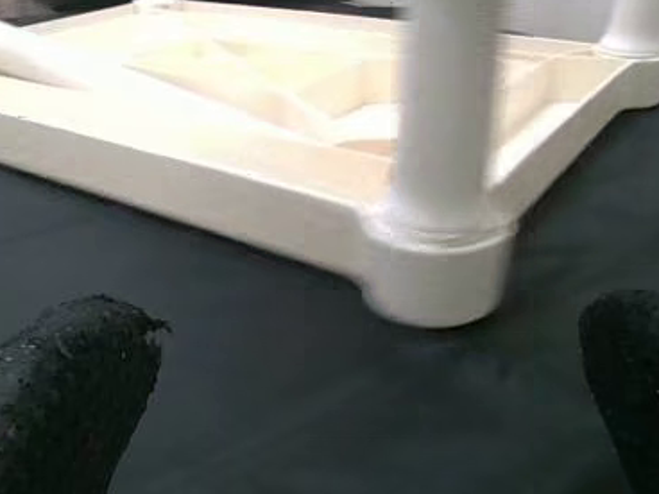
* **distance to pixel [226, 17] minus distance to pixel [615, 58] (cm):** 13.9
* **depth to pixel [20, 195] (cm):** 38.6
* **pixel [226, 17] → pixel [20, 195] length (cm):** 31.9
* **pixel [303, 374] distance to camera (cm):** 25.2
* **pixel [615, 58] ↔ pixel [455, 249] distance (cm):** 31.0
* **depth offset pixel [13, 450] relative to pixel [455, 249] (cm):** -20.2
